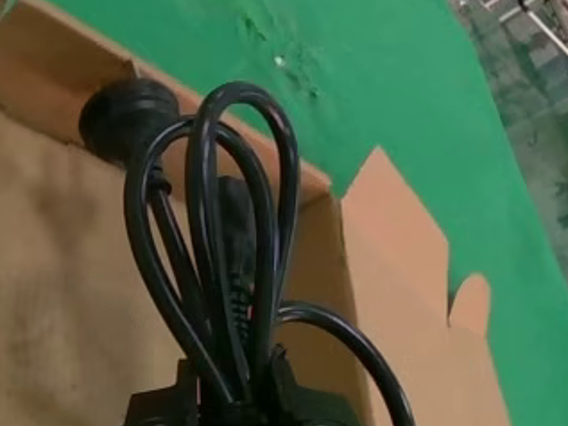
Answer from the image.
Point [346, 158] or point [425, 110], farther from camera?

The farther one is point [425, 110].

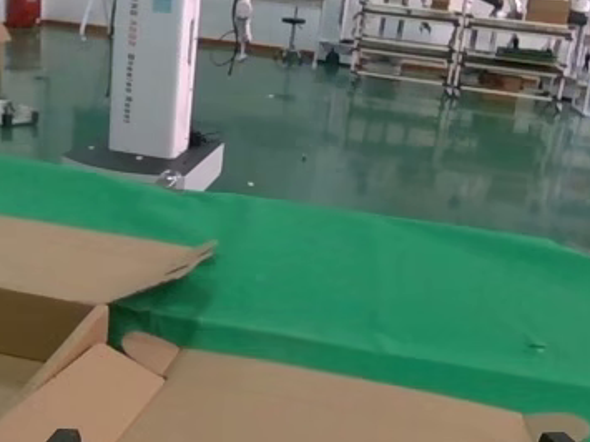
The bare lid at [306, 441] or point [170, 364], farther from camera?

The farther one is point [170, 364].

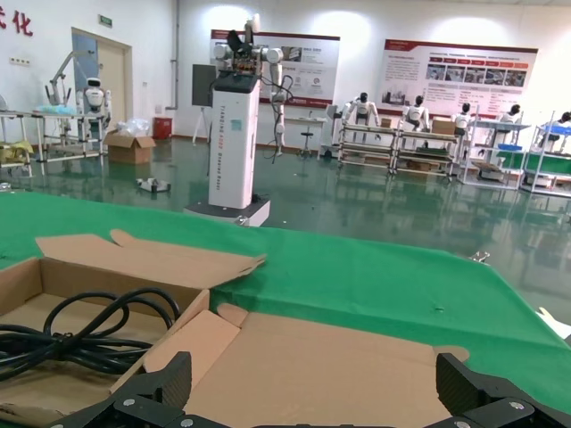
Point [440, 227] or the lid at [330, 357], farther from camera?

The farther one is point [440, 227].

